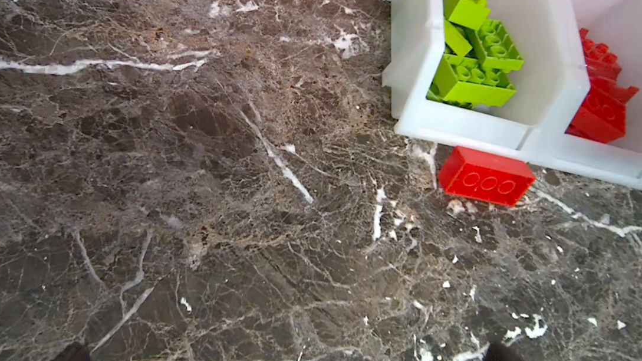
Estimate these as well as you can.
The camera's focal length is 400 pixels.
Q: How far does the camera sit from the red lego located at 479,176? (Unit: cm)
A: about 30.8 centimeters
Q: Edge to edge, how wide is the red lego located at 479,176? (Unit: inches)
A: about 1.4 inches
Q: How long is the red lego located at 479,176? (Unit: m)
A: about 0.069 meters
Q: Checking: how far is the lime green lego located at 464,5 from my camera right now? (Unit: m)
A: about 0.336 meters
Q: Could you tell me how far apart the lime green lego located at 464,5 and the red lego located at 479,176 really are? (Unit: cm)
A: about 13.6 centimeters
